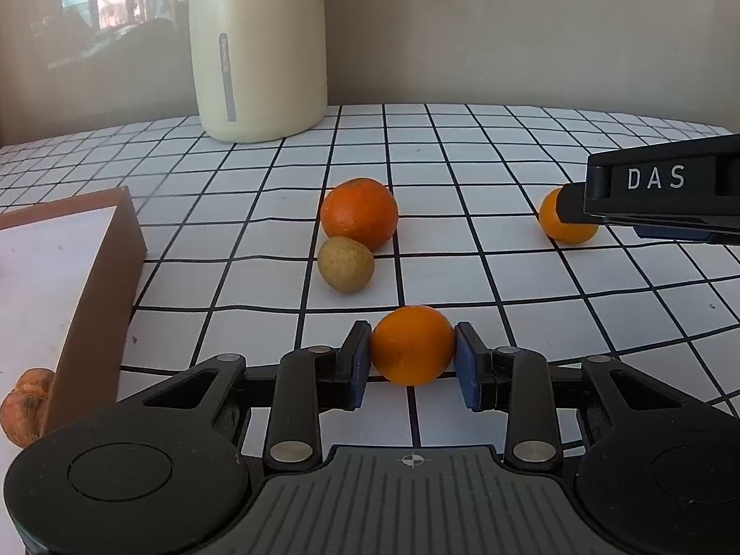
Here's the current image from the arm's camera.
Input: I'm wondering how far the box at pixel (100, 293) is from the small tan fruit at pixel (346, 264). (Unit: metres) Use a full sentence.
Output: The direct distance between the small tan fruit at pixel (346, 264) and the box at pixel (100, 293) works out to 0.115 metres.
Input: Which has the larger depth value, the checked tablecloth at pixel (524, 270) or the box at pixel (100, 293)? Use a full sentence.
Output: Comparing how far the checked tablecloth at pixel (524, 270) and the box at pixel (100, 293) are from the camera, the farther is the checked tablecloth.
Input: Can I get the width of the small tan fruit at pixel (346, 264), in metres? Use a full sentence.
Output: Side to side, the width of the small tan fruit at pixel (346, 264) is about 0.028 metres.
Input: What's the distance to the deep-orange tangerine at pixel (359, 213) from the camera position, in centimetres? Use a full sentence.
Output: From the viewpoint of this photo, the deep-orange tangerine at pixel (359, 213) is 21.0 centimetres away.
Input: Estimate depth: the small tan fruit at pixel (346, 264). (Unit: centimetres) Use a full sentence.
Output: Looking through the camera, the small tan fruit at pixel (346, 264) is about 18.7 centimetres away.
